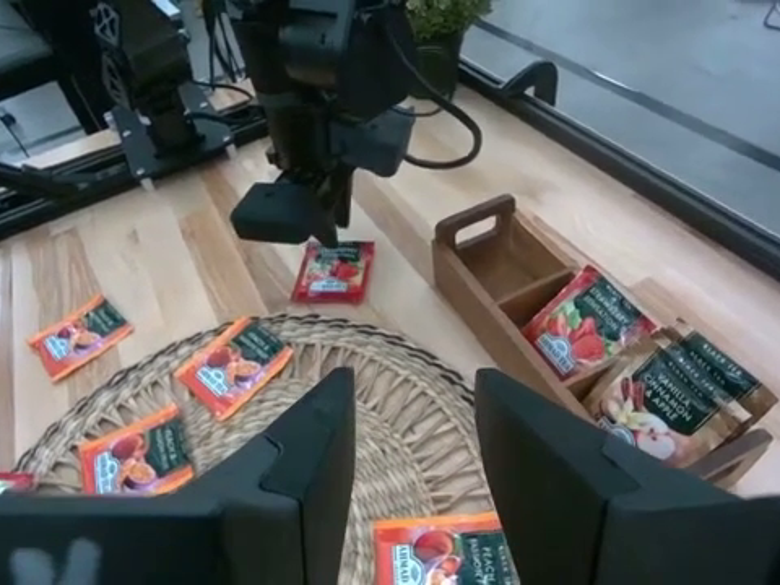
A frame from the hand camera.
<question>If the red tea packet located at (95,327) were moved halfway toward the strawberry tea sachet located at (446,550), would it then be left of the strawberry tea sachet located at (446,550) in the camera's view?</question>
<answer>yes</answer>
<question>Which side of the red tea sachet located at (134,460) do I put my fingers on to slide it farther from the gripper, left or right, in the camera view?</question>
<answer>right</answer>
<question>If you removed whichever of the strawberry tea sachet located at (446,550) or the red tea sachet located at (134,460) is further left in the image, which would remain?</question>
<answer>the strawberry tea sachet</answer>
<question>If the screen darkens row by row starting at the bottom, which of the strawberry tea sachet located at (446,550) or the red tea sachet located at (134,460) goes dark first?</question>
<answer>the strawberry tea sachet</answer>
